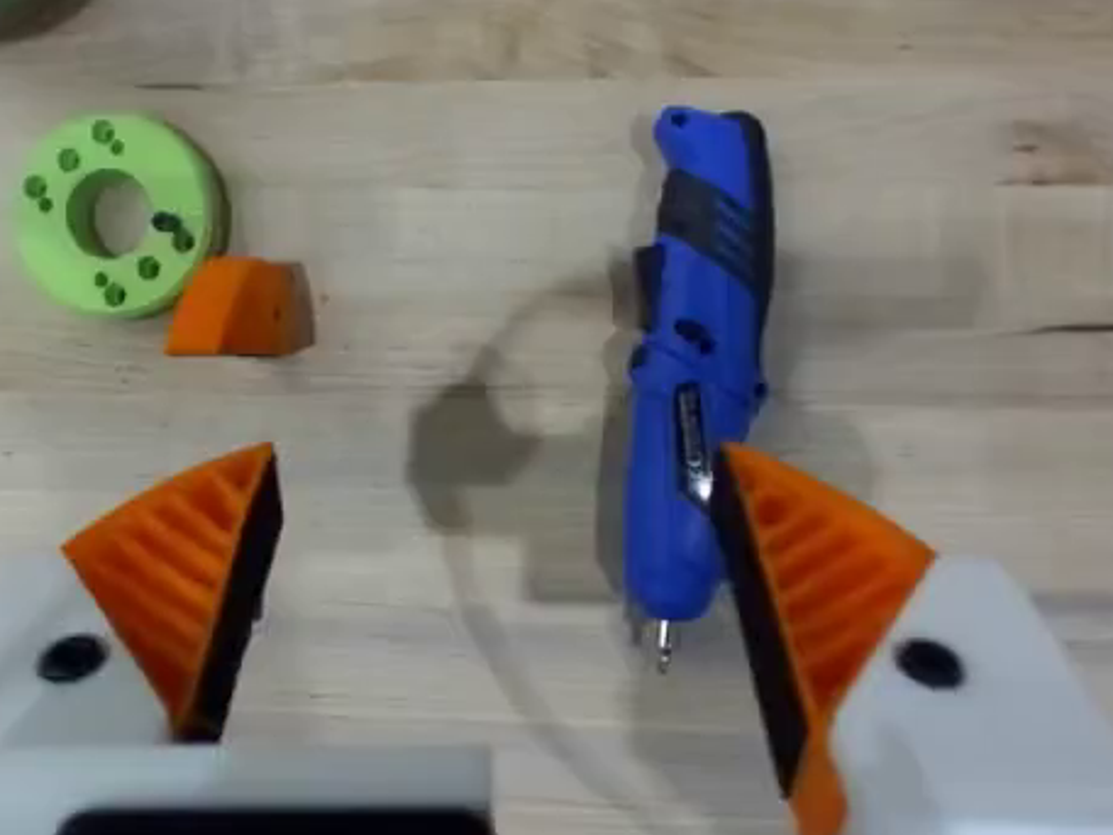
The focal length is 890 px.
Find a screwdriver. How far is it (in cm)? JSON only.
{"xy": [691, 360], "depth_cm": 34.5}
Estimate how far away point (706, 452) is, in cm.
34.4
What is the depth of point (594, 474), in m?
0.39
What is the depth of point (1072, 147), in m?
0.37
